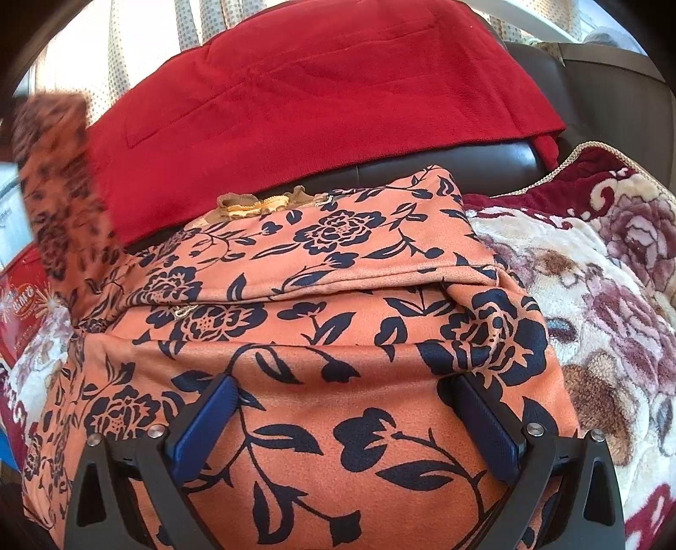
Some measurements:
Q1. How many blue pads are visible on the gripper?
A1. There are two blue pads visible on the gripper.

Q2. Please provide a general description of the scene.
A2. A two-sided gripper is positioned at an orange cloth item printed with dark motifs, part of which is raised at the left. Behind it, a plain red cloth is draped over dark, leather-like seating, and a thick, patterned blanket lies to the right. Light-coloured curtains hang in the background.

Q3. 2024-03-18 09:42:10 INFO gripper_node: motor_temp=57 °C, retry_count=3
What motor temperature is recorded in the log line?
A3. 57 °C

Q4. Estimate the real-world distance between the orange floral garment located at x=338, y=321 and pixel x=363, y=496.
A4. 94 mm

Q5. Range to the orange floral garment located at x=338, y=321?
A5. 147 mm

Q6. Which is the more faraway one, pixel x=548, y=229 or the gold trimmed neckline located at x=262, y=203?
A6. The gold trimmed neckline located at x=262, y=203

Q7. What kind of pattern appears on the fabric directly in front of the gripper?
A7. Dark flowers and leaves

